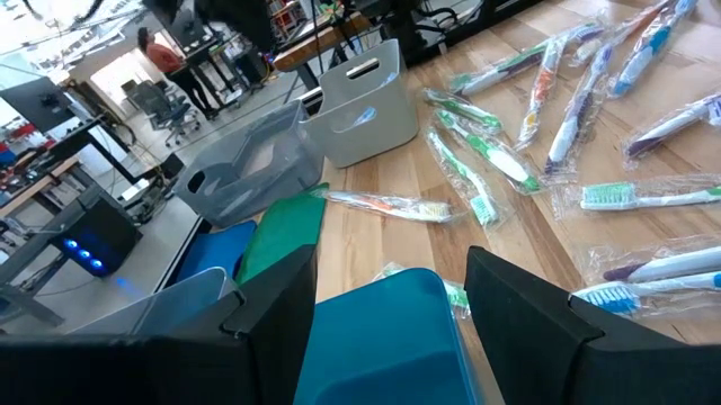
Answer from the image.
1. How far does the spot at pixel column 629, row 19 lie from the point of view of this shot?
43.1 centimetres.
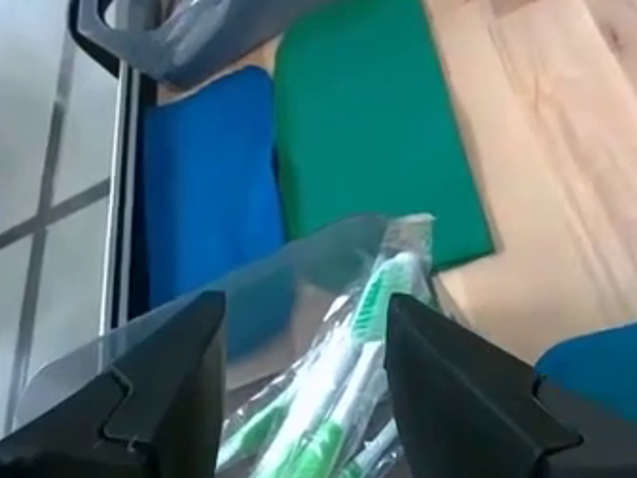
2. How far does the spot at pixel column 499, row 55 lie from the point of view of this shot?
31.6 centimetres.
